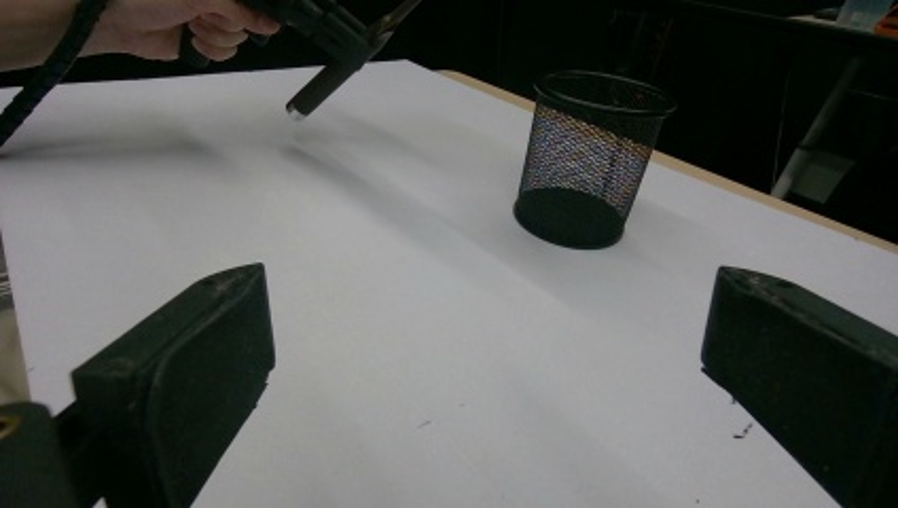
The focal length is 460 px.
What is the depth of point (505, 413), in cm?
20.2
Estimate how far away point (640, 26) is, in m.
1.751
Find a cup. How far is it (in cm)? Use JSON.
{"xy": [600, 113], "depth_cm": 26.7}
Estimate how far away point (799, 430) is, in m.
0.072
